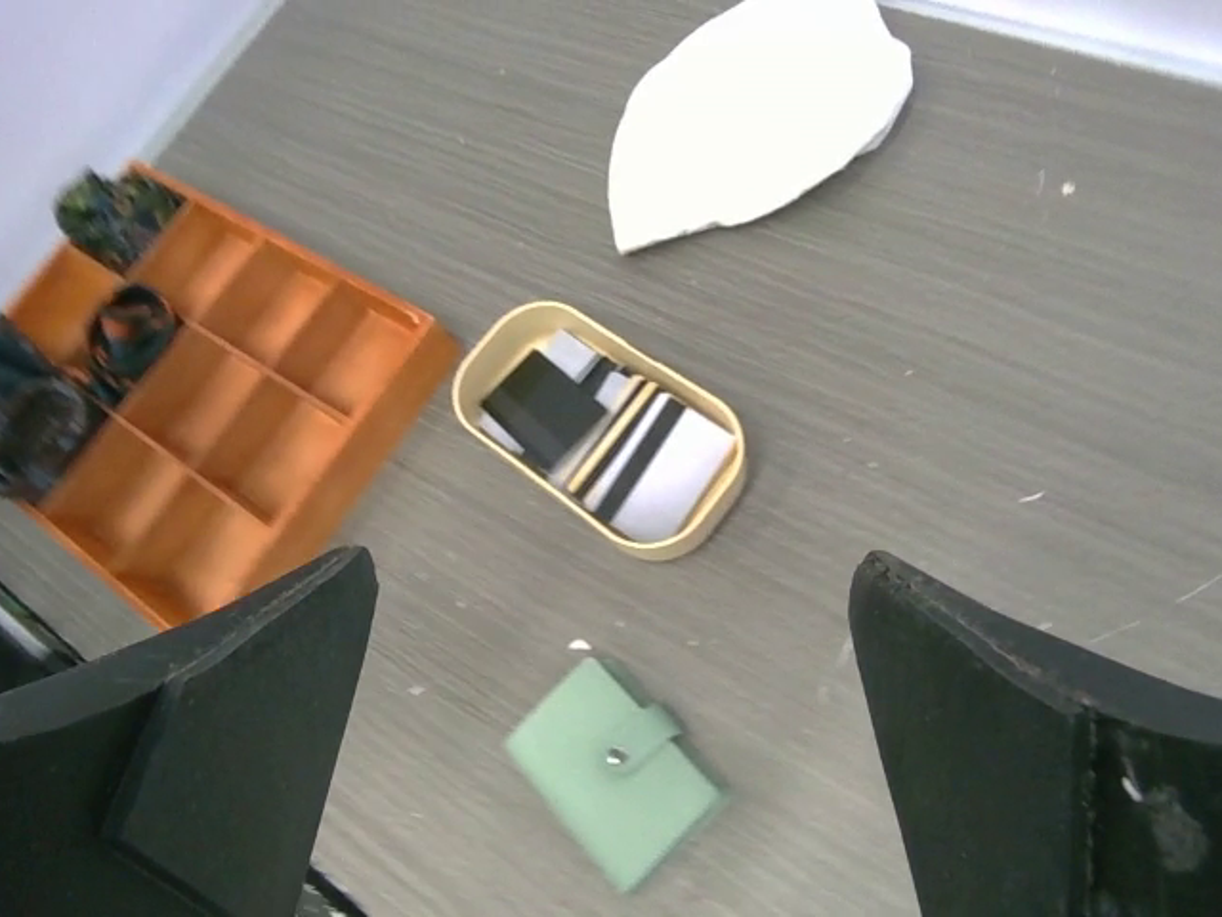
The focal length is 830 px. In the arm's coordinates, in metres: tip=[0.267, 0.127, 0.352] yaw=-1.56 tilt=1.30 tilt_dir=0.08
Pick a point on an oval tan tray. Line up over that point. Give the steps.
Oval tan tray: pixel (527, 325)
Spot straight below the gripper: (764, 742)
Gap right in the picture ~ -0.133 m
Gap up in the picture ~ 0.265 m
Picture right, in the arm's axes = (cos(yaw), sin(yaw)) = (cos(-1.56), sin(-1.56)) = (0.011, -1.000)
Picture up, in the arm's axes = (-sin(yaw), cos(yaw)) = (1.000, 0.011)
Move = gap right * picture right + gap up * picture up = -0.133 * (0.011, -1.000) + 0.265 * (1.000, 0.011) = (0.264, 0.136) m
Target = tip + move = (0.267, 0.127) + (0.264, 0.136) = (0.531, 0.263) m
Distance to move = sqrt(0.264**2 + 0.136**2) = 0.297 m
Lined up to begin with (within 0.02 m)? 0.297 >= 0.02, so no
